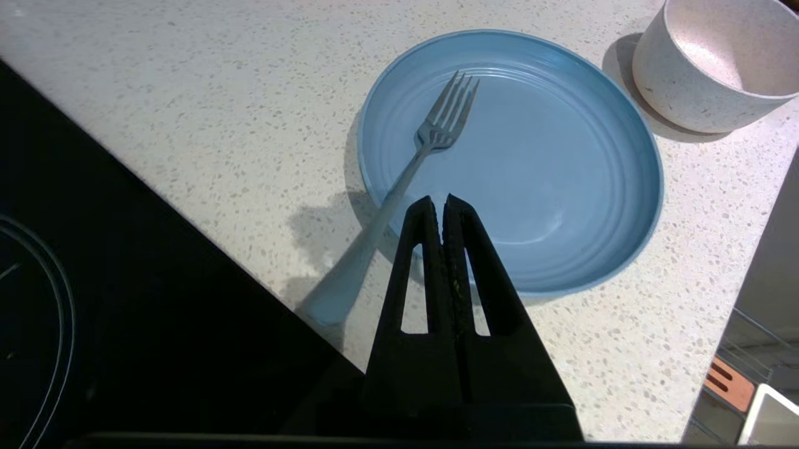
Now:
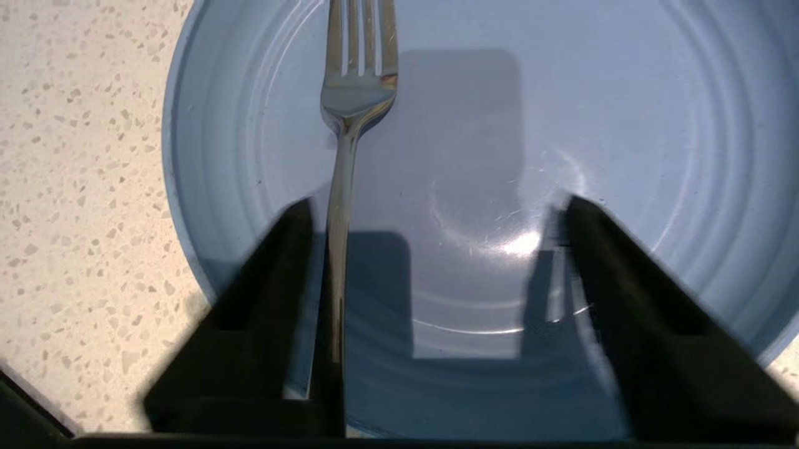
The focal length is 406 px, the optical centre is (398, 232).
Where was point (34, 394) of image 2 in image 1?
[247, 264]
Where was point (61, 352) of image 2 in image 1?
[265, 244]
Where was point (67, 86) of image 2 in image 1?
[280, 107]
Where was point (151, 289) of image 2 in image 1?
[321, 218]
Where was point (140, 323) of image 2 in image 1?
[313, 235]
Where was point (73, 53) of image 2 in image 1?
[285, 92]
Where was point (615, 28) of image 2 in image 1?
[568, 131]
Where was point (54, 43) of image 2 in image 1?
[275, 85]
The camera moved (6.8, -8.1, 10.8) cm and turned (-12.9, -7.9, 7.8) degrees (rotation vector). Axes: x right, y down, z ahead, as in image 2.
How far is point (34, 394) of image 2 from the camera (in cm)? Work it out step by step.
In image 1: (247, 264)
Lens distortion: small
With the camera's turn undone = (247, 264) rotated by (12.9, 7.9, -7.8) degrees = (307, 189)
Disparity in x = 307 - 34 = 273 px
Pixels from centre = 307 - 398 = -91 px
Depth = (focal length * move right - pixels from centre * move ahead) / disparity = (406 * 6.8 - (-91) * 10.8) / 273 = (2760.8 - (-982.8)) / 273 = 3743.6 / 273 = 13.7 cm
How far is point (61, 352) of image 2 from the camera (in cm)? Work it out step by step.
In image 1: (265, 244)
Lens distortion: small
With the camera's turn undone = (265, 244) rotated by (12.9, 7.9, -7.8) degrees = (320, 167)
Disparity in x = 320 - 61 = 259 px
Pixels from centre = 320 - 398 = -78 px
Depth = (focal length * move right - pixels from centre * move ahead) / disparity = (406 * 6.8 - (-78) * 10.8) / 259 = (2760.8 - (-842.4)) / 259 = 3603.2 / 259 = 13.9 cm
